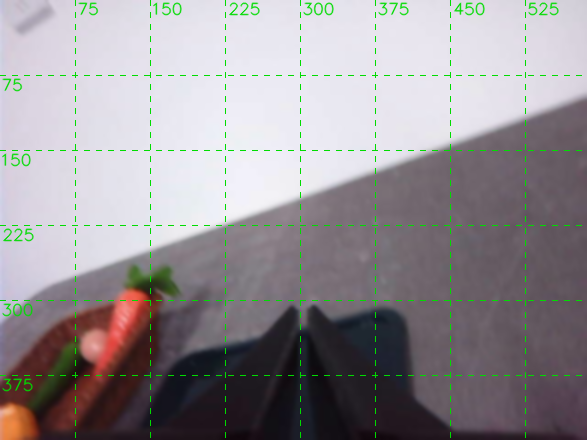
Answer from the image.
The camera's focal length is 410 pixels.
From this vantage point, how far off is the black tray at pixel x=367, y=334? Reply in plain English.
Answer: Approximately 15.6 inches.
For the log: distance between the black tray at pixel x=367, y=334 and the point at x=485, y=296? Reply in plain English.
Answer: Around 4.5 inches.
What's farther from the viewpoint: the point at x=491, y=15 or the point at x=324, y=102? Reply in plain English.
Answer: It would be the point at x=324, y=102.
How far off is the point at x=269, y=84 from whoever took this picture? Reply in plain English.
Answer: 28.1 inches, roughly.
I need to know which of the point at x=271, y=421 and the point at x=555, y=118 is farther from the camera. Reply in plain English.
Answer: My answer is the point at x=555, y=118.
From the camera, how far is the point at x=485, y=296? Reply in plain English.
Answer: Depth: 14.9 inches.
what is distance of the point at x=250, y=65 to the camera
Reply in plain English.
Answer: Around 27.6 inches.
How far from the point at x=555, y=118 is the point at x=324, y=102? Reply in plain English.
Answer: Close to 14.4 inches.
